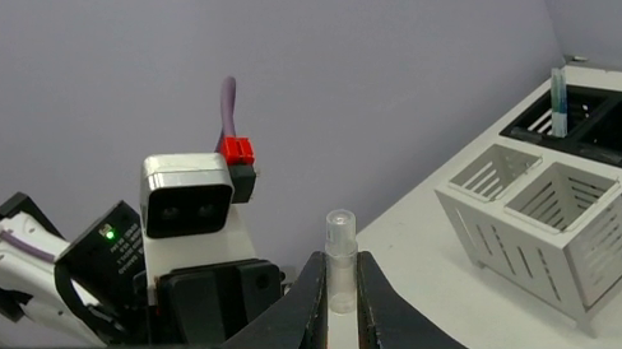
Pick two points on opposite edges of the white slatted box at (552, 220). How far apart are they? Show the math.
True span ≈ 15.4 cm
Opposite edges: (515, 282), (589, 161)
Apparent span = √((589 - 515)² + (282 - 161)²) = 142 px
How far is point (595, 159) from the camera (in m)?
0.488
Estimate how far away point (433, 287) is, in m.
0.648
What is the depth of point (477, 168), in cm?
58.9
